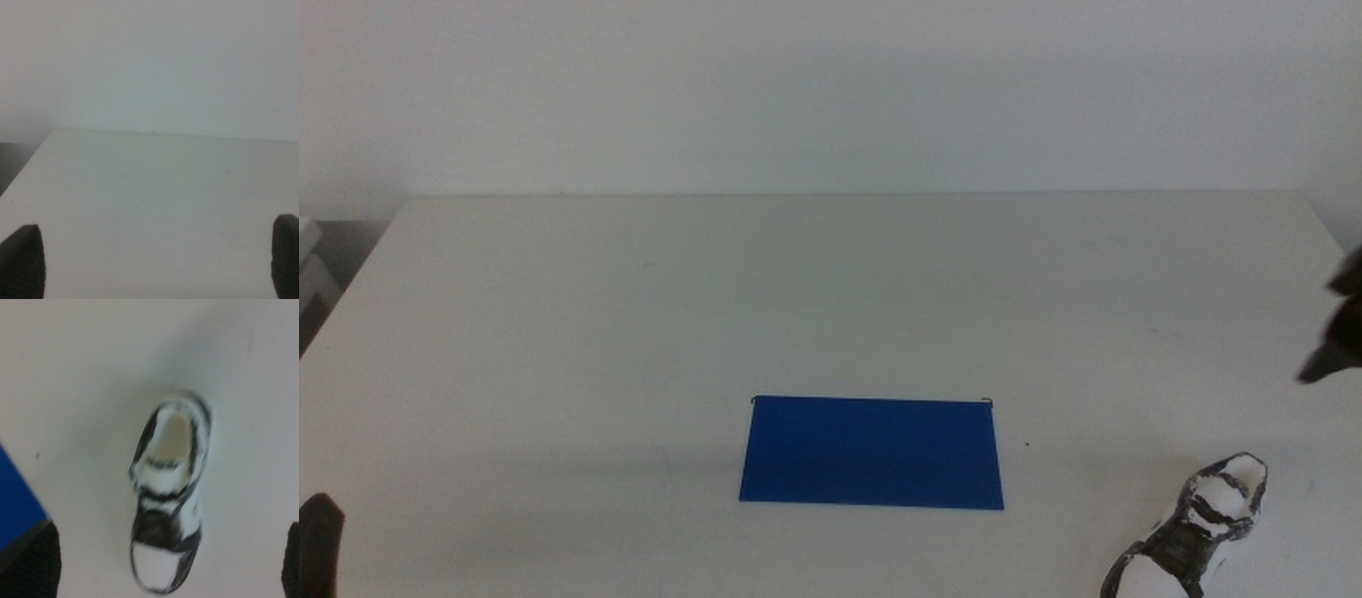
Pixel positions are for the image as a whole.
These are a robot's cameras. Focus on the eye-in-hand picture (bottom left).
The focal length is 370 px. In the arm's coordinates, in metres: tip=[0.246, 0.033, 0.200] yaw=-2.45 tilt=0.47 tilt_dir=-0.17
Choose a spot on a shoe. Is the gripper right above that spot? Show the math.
Shoe: pixel (170, 478)
Where the gripper would land: (231, 491)
Error right in the picture ≈ -0.031 m
Error up in the picture ≈ 0.014 m
Picture right, in the arm's axes = (cos(yaw), sin(yaw)) = (cos(-2.45), sin(-2.45)) = (-0.770, -0.638)
Picture up, in the arm's axes = (-sin(yaw), cos(yaw)) = (0.638, -0.770)
Move = error right * picture right + error up * picture up = -0.031 * (-0.770, -0.638) + 0.014 * (0.638, -0.770) = (0.033, 0.009) m
Target = tip + move = (0.246, 0.033) + (0.033, 0.009) = (0.279, 0.042) m
Distance to move = sqrt(0.033^2 + 0.009^2) = 0.034 m
Lined up (within 0.02 m)? 0.034 >= 0.02, so no
